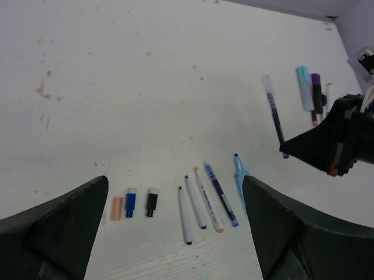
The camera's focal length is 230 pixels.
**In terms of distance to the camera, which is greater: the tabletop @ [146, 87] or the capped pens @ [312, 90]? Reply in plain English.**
Depth comparison of the tabletop @ [146, 87] and the capped pens @ [312, 90]: the farther is the capped pens.

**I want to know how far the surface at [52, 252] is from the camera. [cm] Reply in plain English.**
From the look of it, the surface at [52, 252] is 9 centimeters from the camera.

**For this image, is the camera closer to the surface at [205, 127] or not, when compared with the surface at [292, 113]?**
Yes

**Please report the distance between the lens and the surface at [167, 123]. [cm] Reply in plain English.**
From the lens, the surface at [167, 123] is about 38 centimeters away.

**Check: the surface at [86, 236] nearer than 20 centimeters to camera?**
Yes

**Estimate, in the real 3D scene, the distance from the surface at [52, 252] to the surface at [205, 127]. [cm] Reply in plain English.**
Measured in 3D, the distance from the surface at [52, 252] to the surface at [205, 127] is 34 centimeters.

